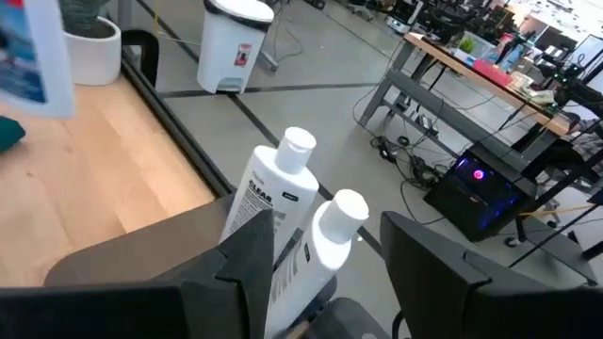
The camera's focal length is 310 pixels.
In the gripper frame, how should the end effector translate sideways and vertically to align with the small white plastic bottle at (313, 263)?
left 4 millimeters; down 80 millimeters
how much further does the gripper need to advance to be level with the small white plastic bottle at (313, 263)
82 millimeters
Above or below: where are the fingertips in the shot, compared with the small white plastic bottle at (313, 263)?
above
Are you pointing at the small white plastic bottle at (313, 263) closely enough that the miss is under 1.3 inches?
no
